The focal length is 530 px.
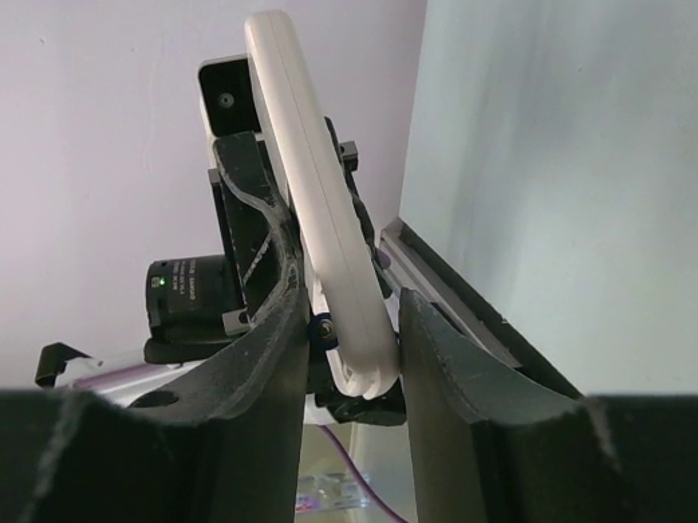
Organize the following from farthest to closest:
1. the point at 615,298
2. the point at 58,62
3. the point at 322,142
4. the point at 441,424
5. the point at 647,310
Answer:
the point at 58,62 > the point at 615,298 > the point at 647,310 > the point at 322,142 > the point at 441,424

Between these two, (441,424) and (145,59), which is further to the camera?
(145,59)

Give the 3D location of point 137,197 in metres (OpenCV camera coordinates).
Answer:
(-0.278, -0.084, 0.689)

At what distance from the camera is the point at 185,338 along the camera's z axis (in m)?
0.32

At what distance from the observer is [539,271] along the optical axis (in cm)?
41.7

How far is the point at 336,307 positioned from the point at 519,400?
0.08 m

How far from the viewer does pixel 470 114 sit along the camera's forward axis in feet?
1.72

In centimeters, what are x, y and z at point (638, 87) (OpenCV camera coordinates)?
(17.8, -10.7, 31.2)

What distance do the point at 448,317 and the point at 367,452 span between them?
0.42 metres

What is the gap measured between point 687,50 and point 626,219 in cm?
10.2

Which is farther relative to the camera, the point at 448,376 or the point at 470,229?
the point at 470,229

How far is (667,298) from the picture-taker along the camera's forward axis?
296 mm

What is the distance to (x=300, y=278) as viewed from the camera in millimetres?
180

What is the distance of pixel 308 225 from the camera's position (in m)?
0.15

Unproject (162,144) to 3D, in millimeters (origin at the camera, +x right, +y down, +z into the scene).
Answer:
(-238, -150, 668)

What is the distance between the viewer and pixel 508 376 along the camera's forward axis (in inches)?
3.35

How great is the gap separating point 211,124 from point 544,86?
265 mm

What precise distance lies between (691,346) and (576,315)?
3.77 inches

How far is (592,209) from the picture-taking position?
1.163 ft

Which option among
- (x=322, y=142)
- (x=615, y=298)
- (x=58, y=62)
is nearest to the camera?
(x=322, y=142)

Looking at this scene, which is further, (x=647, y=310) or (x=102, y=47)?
(x=102, y=47)

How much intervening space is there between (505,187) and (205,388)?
1.389 ft

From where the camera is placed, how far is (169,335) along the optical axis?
1.044ft
